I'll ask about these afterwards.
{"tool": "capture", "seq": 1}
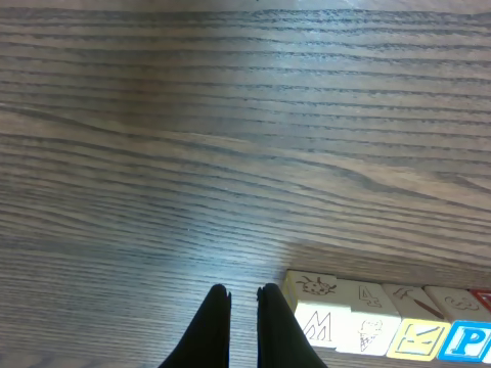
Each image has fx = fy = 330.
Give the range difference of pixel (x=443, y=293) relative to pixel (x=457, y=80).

roughly 42 millimetres

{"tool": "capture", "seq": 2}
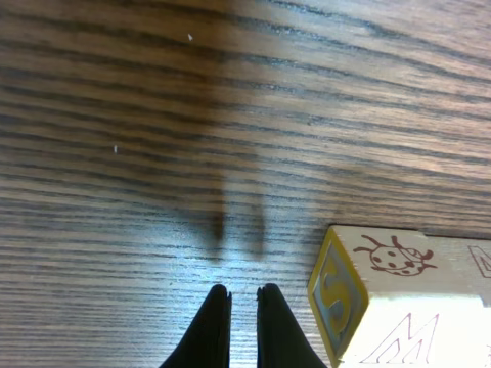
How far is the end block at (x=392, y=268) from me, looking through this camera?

roughly 86 millimetres

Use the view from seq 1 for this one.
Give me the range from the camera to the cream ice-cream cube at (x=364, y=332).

roughly 183 millimetres

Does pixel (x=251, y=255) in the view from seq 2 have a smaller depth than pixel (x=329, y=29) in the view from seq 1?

yes

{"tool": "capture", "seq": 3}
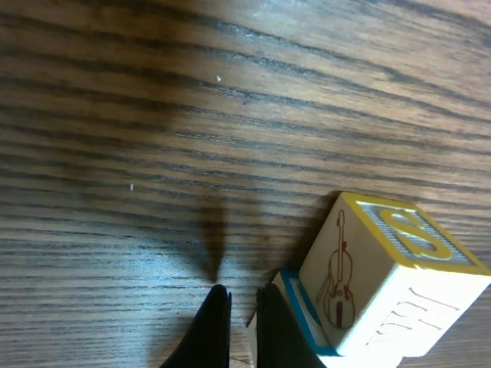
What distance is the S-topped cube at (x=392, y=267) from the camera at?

roughly 70 millimetres

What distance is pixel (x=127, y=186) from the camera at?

roughly 79 millimetres

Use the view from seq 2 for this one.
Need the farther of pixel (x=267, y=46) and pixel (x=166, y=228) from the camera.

pixel (x=166, y=228)

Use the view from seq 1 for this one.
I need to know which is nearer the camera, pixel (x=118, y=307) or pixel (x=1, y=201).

pixel (x=1, y=201)

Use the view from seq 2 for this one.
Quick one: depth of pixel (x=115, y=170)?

roughly 86 millimetres

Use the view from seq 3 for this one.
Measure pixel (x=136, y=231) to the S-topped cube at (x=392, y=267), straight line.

roughly 62 millimetres

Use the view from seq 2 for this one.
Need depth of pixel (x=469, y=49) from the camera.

roughly 79 millimetres

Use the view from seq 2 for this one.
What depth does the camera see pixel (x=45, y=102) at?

roughly 75 millimetres

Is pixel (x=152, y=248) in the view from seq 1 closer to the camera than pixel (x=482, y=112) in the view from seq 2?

no

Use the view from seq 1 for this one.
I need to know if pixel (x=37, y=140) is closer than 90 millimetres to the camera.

no

